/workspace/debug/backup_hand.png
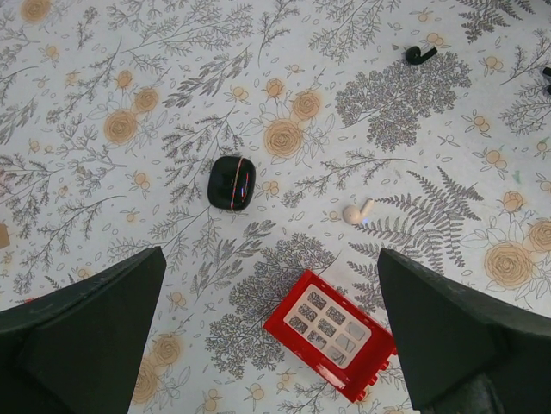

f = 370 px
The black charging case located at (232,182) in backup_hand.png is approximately 0.045m in width.
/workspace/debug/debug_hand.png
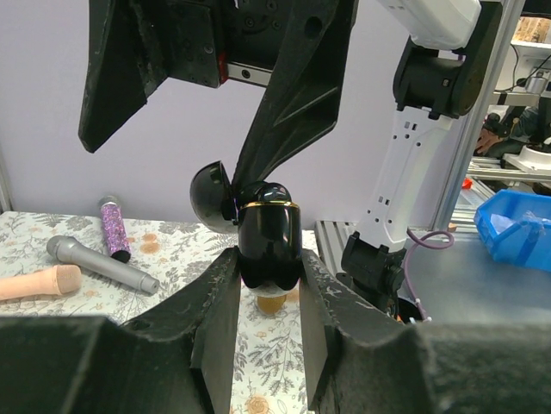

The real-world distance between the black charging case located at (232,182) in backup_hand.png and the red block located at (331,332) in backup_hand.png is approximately 0.167m.
